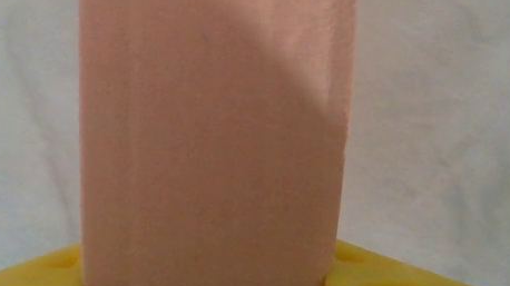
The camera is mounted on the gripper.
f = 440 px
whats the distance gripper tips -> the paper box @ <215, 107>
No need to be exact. 4 cm.
